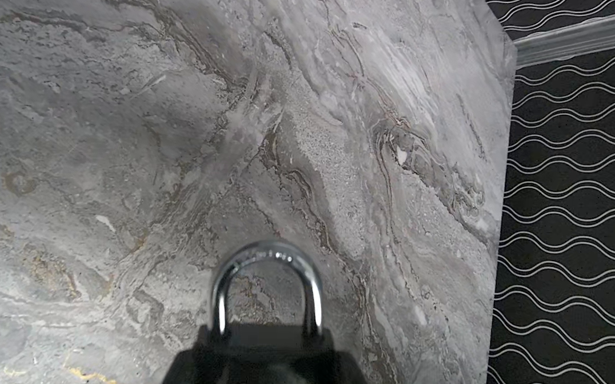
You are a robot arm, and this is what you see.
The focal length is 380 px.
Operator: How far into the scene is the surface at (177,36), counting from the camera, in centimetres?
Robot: Approximately 25.6 cm.
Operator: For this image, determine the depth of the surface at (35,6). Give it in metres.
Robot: Its depth is about 0.195 m.
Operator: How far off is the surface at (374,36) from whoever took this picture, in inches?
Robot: Maybe 16.4 in.
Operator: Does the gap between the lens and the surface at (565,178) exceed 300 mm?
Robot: Yes.
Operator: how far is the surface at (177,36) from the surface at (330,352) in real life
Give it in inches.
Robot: Close to 9.3 in.
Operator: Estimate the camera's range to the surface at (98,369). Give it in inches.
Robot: Depth: 9.1 in.
